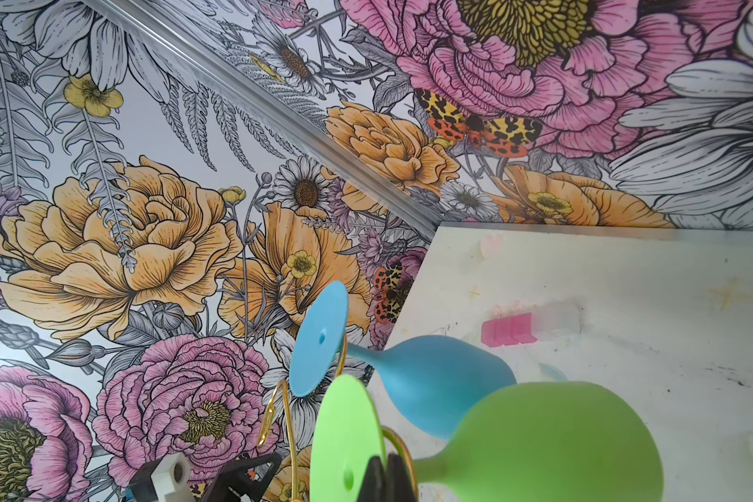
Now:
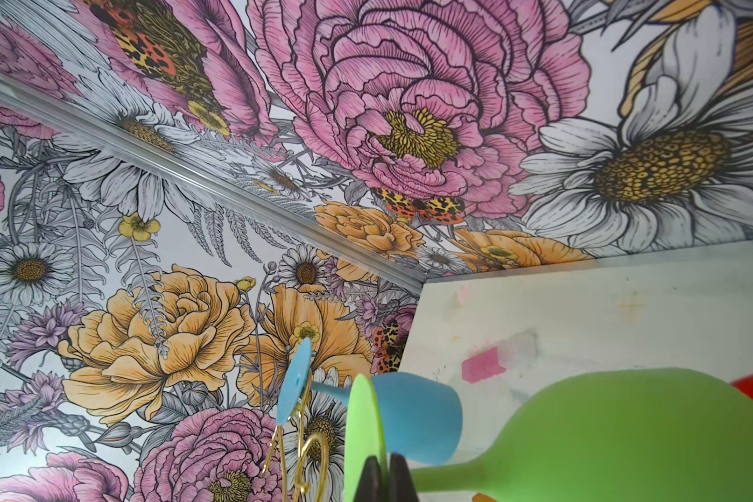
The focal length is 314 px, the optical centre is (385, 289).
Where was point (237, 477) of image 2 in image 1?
[215, 407]
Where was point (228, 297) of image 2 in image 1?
[210, 208]
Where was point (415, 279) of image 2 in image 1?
[428, 219]
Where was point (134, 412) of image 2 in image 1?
[94, 329]
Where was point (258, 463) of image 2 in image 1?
[239, 396]
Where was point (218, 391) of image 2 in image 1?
[196, 316]
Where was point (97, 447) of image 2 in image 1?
[50, 363]
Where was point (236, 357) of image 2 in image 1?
[218, 281]
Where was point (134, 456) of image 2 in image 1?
[96, 378]
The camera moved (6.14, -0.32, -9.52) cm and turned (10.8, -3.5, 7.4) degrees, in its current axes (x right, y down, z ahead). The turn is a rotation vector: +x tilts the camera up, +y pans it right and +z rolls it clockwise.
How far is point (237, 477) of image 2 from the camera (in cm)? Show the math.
Match in image 1: (215, 407)
Lens distortion: small, but non-square pixels can throw off triangulation
Depth ≈ 72.7 cm
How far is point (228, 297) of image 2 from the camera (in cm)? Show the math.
Match in image 1: (210, 208)
Lens distortion: small
Corrected for the turn = (210, 208) rotated by (-10.8, 3.5, -7.4) degrees = (233, 291)
Disparity in y = 291 - 297 = -6 px, too small to triangulate
Depth ≈ 72.5 cm
